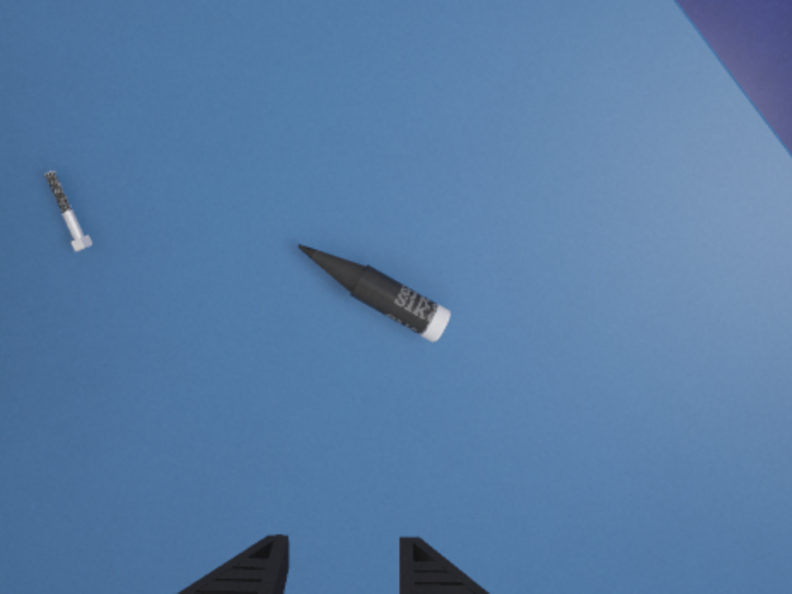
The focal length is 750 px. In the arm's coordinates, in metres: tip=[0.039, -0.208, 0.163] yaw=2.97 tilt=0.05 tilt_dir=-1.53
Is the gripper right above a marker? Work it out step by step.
Marker: pixel (384, 294)
Where the gripper would land: (378, 303)
Error right in the image: about 0.003 m
Error up in the image: about 0.006 m
Image right, in the arm's axes = (cos(yaw), sin(yaw)) = (cos(2.97), sin(2.97)) = (-0.985, 0.171)
Image up, in the arm's axes = (-sin(yaw), cos(yaw)) = (-0.171, -0.985)
Move = error right * image right + error up * image up = 0.003 * (-0.985, 0.171) + 0.006 * (-0.171, -0.985) = (-0.004, -0.005) m
Goal = tip + move = (0.039, -0.208) + (-0.004, -0.005) = (0.035, -0.213) m
Distance to move = sqrt((-0.004)^2 + (-0.005)^2) = 0.006 m
Lined up (within 0.02 m)? 0.006 < 0.02, so yes
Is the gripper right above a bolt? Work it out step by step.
Bolt: pixel (67, 214)
Where the gripper would land: (378, 303)
Error right in the image: about -0.166 m
Error up in the image: about 0.045 m
Image right, in the arm's axes = (cos(yaw), sin(yaw)) = (cos(2.97), sin(2.97)) = (-0.985, 0.171)
Image up, in the arm's axes = (-sin(yaw), cos(yaw)) = (-0.171, -0.985)
Move = error right * image right + error up * image up = -0.166 * (-0.985, 0.171) + 0.045 * (-0.171, -0.985) = (0.156, -0.073) m
Goal = tip + move = (0.039, -0.208) + (0.156, -0.073) = (0.195, -0.281) m
Distance to move = sqrt(0.156^2 + (-0.073)^2) = 0.172 m
Lined up (within 0.02 m)? 0.172 >= 0.02, so no
